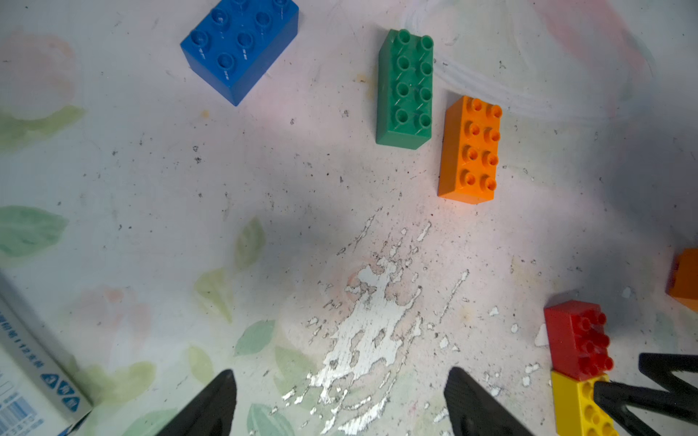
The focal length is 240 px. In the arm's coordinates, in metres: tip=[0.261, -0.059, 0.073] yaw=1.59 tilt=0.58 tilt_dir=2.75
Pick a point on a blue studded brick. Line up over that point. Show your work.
Blue studded brick: at (241, 48)
Going straight down, the gripper lands at: (315, 322)
Offset right in the picture ≈ -0.045 m
Offset up in the picture ≈ 0.148 m
Picture right, in the arm's axes = (cos(yaw), sin(yaw)) = (cos(1.59), sin(1.59)) = (-0.019, 1.000)
Picture up, in the arm's axes = (-sin(yaw), cos(yaw)) = (-1.000, -0.019)
Move = offset right × picture right + offset up × picture up = -0.045 × (-0.019, 1.000) + 0.148 × (-1.000, -0.019) = (-0.147, -0.048) m
Goal = tip + move = (0.261, -0.059) + (-0.147, -0.048) = (0.114, -0.107) m
Distance to move = √((-0.147)² + (-0.048)²) = 0.155 m
Lined up to begin with (within 0.02 m)? 0.155 ≥ 0.02, so no
